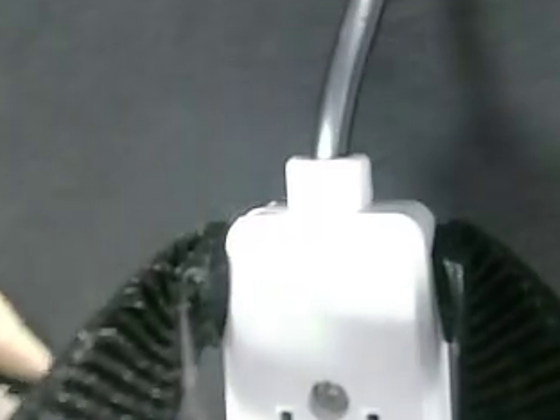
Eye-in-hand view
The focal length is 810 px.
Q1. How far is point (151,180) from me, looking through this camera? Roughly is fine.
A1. Approximately 0.18 meters

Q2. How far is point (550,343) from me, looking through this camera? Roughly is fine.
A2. Approximately 0.10 meters

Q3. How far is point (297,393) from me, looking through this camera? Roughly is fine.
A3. Approximately 0.13 meters

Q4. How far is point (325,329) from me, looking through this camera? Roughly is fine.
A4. Approximately 0.12 meters

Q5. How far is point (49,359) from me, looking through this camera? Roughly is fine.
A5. Approximately 0.24 meters

